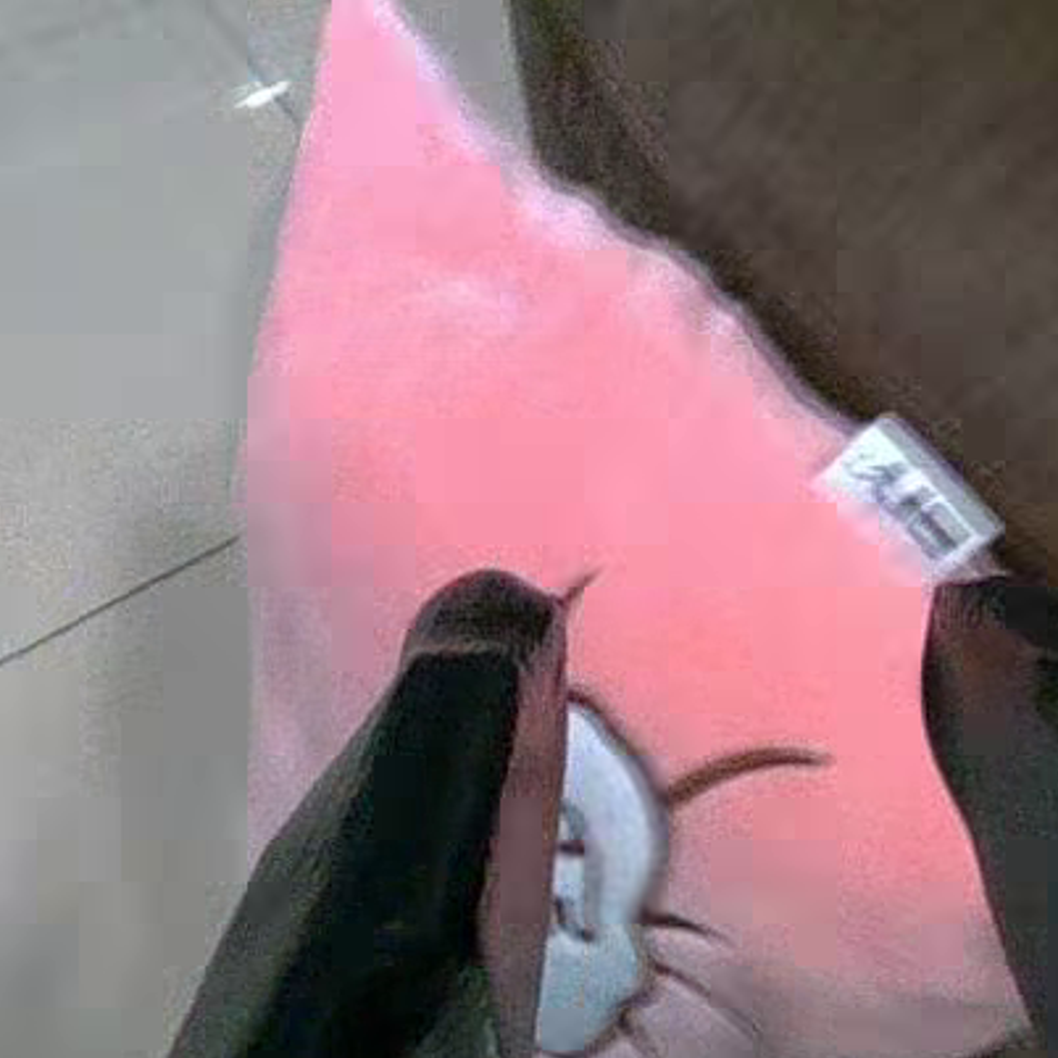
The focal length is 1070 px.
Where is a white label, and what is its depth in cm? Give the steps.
Position in the image: (906, 490)
Endpoints: (850, 445), (971, 559)
Size in the image = √((971 - 850)² + (559 - 445)²) = 166 px
Real size ≈ 3.1 cm
Depth = focal length × real size / size in the image = 1070 × 3.1 / 166 = 20.0 cm
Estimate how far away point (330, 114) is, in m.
0.256
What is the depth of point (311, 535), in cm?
24.2
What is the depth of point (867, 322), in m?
0.219
